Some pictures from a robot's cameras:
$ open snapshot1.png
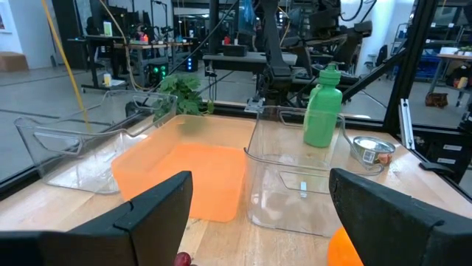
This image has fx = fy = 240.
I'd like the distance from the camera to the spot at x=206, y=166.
47.3 centimeters
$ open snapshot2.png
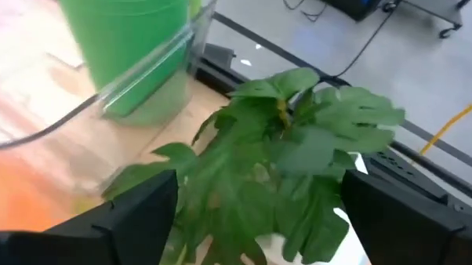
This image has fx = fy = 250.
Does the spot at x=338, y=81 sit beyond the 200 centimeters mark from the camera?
no
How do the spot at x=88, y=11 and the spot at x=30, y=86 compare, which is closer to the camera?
the spot at x=88, y=11
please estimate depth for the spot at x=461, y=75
166.3 centimeters
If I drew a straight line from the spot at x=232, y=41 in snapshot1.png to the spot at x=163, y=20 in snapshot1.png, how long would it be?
296.6 centimeters
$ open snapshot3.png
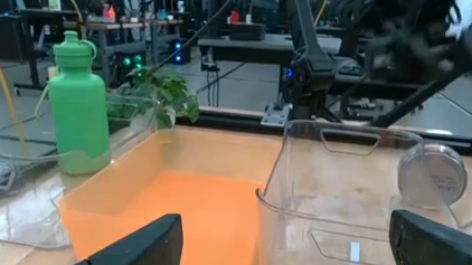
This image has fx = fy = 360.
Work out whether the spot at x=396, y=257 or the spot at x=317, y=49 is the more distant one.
the spot at x=317, y=49
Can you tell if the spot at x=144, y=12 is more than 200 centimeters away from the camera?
yes
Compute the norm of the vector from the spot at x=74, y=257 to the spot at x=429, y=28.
50.9 centimeters
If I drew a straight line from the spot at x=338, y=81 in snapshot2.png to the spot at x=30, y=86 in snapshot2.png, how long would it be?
137.3 centimeters
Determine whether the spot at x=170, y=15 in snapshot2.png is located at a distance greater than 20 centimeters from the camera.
no
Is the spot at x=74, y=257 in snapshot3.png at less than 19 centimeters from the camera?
no
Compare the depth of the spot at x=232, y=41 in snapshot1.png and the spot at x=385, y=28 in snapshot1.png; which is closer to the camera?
the spot at x=232, y=41 in snapshot1.png
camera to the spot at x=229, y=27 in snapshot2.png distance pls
151.0 centimeters
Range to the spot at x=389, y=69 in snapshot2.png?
153.9 centimeters
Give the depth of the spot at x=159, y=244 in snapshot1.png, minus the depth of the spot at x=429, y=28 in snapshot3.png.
-40.7 centimeters
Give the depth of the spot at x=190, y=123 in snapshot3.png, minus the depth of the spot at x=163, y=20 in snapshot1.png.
-288.7 centimeters
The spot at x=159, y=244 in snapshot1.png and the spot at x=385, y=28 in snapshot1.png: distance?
412.9 centimeters
